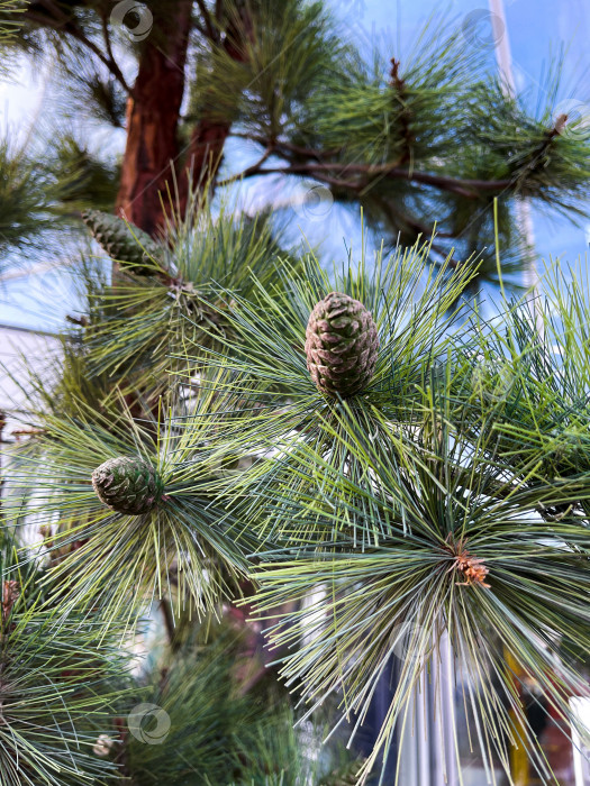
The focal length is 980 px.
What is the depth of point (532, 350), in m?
0.813
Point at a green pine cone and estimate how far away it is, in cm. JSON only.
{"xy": [341, 345], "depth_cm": 76.5}
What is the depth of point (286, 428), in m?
0.870
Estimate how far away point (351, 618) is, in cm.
78.2
